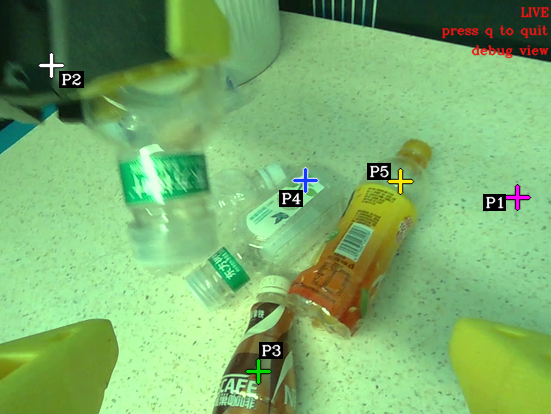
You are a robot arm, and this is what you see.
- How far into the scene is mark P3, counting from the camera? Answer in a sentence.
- The camera is separated from mark P3 by 236 mm.
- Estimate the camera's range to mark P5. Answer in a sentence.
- Measured from the camera, mark P5 is 294 mm away.
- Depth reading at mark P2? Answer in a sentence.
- Relative to the camera, mark P2 sits at a depth of 105 mm.
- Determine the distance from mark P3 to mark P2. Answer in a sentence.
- A string stretched from mark P3 to mark P2 would measure 214 mm.
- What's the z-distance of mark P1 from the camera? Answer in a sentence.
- From the viewpoint of this photo, mark P1 is 332 mm away.
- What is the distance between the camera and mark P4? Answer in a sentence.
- Looking through the camera, mark P4 is about 313 mm away.
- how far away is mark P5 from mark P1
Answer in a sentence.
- In the real scene, mark P1 and mark P5 are separated by 138 mm, point to point.
